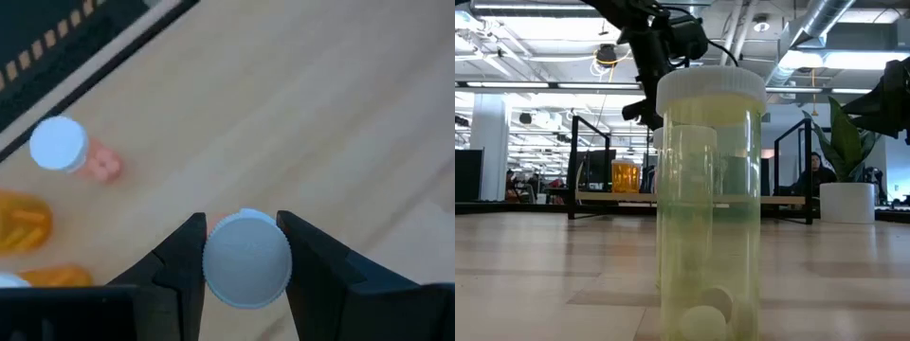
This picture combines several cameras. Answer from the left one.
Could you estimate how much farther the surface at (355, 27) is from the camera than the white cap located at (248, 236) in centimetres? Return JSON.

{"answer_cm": 12.9}

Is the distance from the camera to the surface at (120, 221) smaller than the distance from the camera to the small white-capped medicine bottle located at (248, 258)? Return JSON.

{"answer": false}

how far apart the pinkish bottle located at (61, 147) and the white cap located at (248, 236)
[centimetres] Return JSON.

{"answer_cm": 10.3}

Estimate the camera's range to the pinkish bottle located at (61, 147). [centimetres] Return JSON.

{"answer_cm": 13.9}

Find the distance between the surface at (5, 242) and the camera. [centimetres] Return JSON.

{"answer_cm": 15.4}

